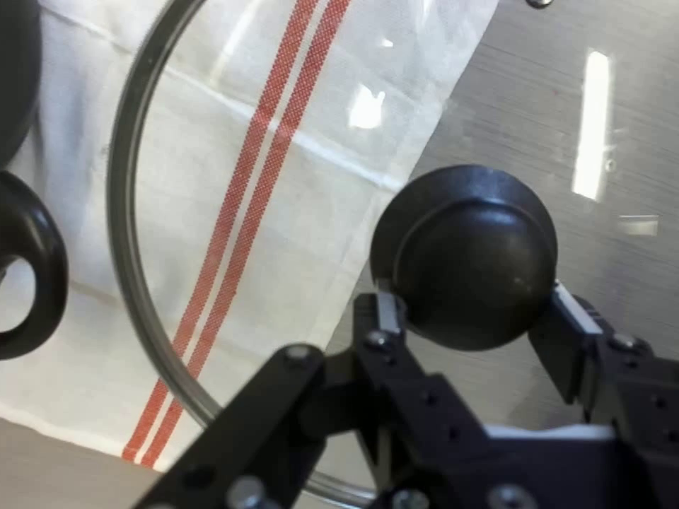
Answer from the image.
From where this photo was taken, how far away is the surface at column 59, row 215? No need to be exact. I'd estimate 13 inches.
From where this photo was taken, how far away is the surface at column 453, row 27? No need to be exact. I'd estimate 11 inches.
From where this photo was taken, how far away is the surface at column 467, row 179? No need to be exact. I'd estimate 6 inches.
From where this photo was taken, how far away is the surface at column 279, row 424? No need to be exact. I'd estimate 4 inches.
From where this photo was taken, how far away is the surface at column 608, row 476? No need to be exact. I'd estimate 3 inches.
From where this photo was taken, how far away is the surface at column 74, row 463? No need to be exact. I'd estimate 16 inches.
